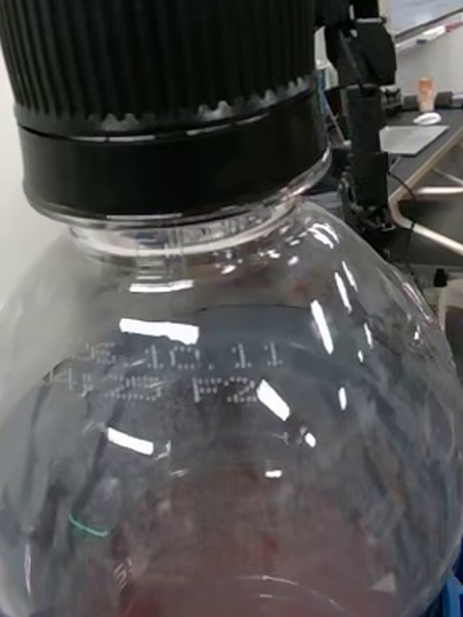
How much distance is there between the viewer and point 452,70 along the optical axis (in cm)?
395.9

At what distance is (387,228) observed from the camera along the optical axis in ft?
2.141

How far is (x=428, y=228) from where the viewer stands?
2106 millimetres

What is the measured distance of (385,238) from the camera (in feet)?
2.161

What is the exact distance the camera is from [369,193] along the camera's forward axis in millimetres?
625

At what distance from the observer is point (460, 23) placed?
363.1 cm

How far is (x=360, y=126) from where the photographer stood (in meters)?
0.607
